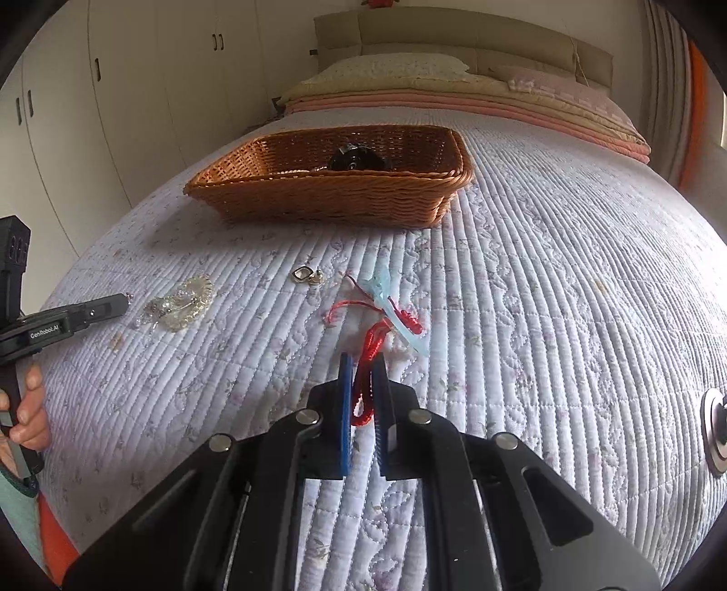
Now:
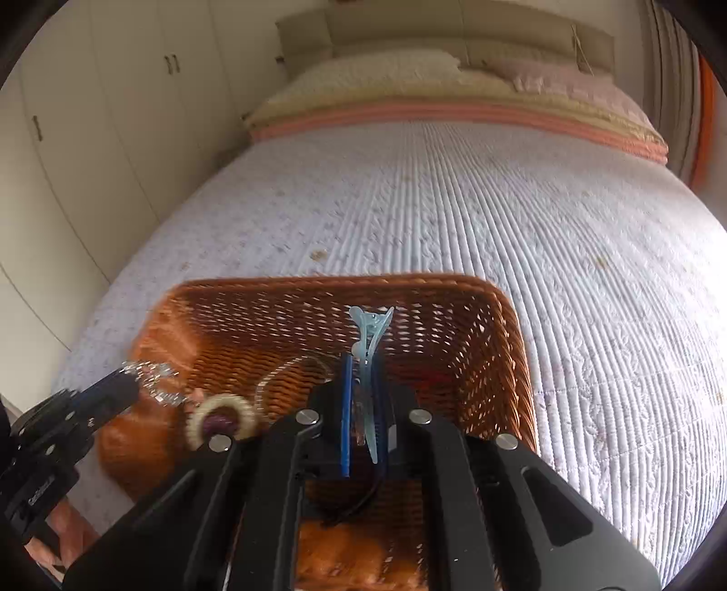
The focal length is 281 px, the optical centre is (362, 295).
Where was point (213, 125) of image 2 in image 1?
[246, 102]
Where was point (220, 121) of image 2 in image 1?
[251, 99]
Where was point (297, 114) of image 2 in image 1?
[327, 93]
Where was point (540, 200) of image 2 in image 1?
[505, 145]
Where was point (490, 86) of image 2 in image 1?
[488, 85]
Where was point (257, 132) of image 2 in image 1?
[291, 105]
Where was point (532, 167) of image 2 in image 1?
[507, 135]
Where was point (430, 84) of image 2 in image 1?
[438, 80]
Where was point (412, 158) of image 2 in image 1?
[416, 122]
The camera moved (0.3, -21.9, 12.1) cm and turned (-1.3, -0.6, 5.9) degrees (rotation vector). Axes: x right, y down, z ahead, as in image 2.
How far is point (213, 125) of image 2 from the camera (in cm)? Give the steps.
Match in image 1: (246, 102)
Lens distortion: too large to triangulate
Depth by eye ≈ 131.1 cm
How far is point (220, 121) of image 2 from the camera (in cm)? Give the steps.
Match in image 1: (251, 99)
Lens distortion: too large to triangulate
Depth by eye ≈ 135.5 cm
